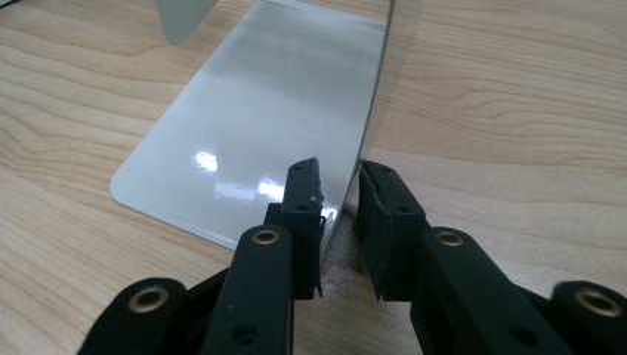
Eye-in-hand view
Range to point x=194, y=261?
10.5 centimeters

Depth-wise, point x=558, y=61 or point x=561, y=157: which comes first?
point x=561, y=157

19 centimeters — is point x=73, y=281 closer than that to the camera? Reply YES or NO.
YES

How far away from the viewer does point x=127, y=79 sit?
14.9 centimeters

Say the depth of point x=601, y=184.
11.9 centimeters

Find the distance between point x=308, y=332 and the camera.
9.4 centimeters

